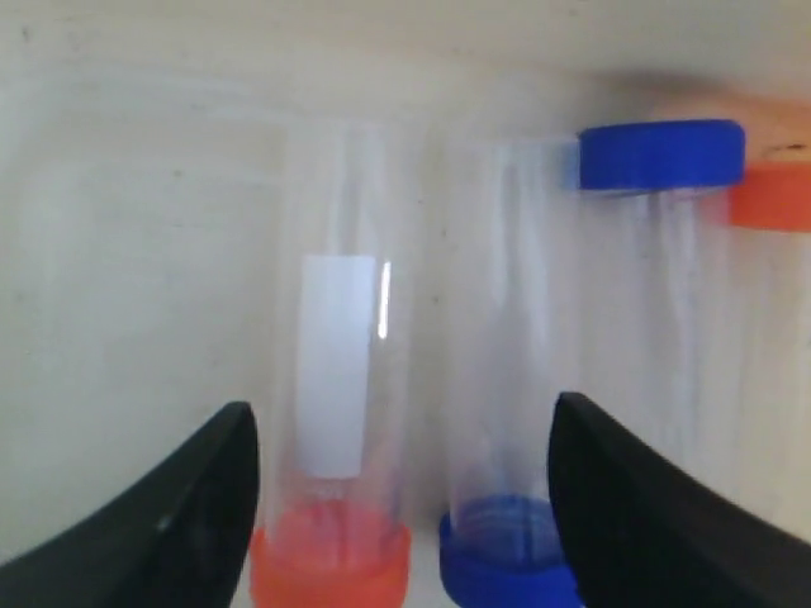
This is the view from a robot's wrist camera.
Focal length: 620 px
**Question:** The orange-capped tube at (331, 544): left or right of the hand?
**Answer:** That's left.

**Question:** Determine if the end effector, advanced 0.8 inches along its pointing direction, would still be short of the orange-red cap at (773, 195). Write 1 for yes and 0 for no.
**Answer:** 1

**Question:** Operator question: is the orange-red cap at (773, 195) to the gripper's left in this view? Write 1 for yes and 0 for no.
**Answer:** 0

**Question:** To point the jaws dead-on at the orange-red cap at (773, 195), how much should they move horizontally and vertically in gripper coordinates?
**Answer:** Go 3.2 inches to the right and 1.6 inches up.

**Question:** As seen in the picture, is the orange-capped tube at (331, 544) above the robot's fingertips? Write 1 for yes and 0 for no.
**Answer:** 0.

